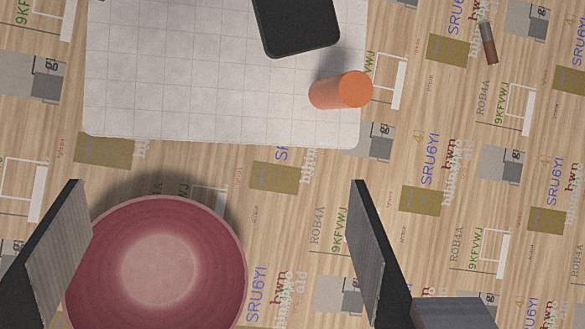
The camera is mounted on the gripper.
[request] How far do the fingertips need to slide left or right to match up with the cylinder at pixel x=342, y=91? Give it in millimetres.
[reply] right: 80 millimetres
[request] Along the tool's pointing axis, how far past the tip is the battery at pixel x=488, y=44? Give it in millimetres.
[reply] 335 millimetres
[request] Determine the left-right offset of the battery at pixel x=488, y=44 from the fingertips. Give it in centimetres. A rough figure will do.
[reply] right: 25 centimetres
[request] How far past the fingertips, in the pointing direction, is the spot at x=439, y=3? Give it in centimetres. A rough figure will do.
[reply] 35 centimetres
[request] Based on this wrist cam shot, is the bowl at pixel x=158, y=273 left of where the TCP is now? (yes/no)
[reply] yes
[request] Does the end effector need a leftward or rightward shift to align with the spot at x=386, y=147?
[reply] right
